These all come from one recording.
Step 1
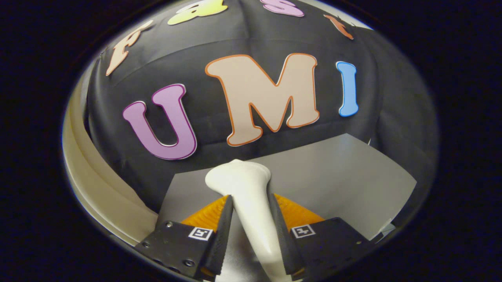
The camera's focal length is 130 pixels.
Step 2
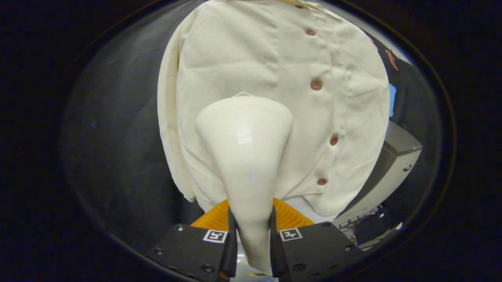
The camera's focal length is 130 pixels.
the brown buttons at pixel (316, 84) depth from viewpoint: 0.13 meters.
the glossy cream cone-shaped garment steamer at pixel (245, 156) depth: 0.10 meters.
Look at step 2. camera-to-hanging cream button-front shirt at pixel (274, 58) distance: 0.12 meters.
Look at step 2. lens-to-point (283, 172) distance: 0.17 meters.
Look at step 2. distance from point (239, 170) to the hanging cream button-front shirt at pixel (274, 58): 0.15 meters.
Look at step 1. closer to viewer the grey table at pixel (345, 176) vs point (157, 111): The grey table at pixel (345, 176).
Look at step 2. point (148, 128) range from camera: 0.25 meters.
